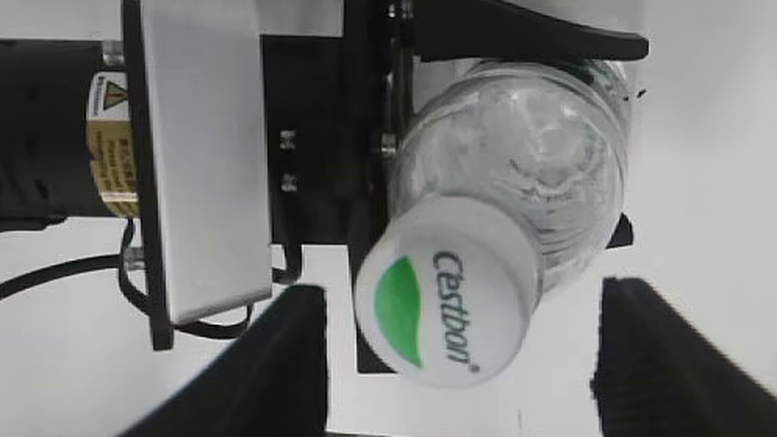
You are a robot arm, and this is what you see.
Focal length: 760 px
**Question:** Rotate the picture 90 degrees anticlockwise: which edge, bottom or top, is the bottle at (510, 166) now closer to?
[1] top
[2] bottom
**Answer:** 1

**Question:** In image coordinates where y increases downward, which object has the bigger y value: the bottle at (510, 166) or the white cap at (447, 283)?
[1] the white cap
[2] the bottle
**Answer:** 1

